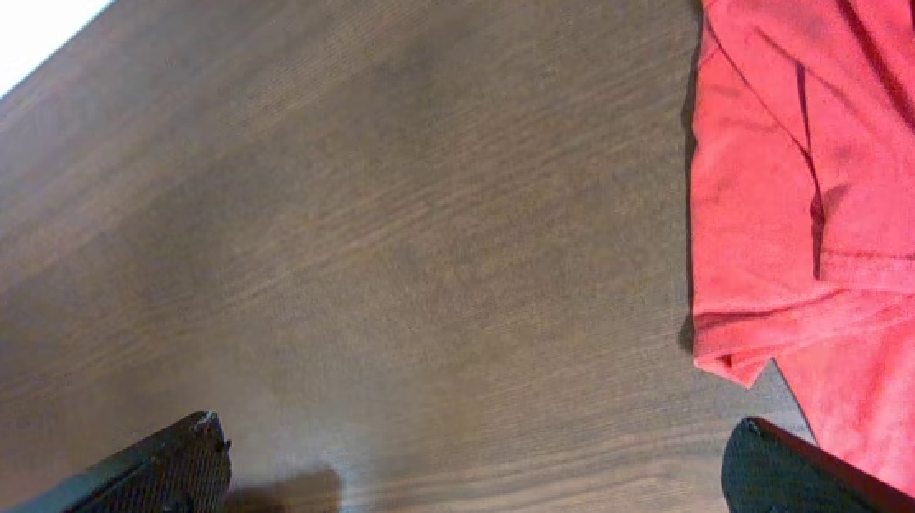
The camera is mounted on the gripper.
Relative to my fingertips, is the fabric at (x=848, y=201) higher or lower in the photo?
In the photo, the fabric at (x=848, y=201) appears higher than the fingertips.
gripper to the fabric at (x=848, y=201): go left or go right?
The fabric at (x=848, y=201)? right.
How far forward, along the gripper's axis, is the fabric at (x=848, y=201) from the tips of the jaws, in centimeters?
Looks like 14.6 centimeters.
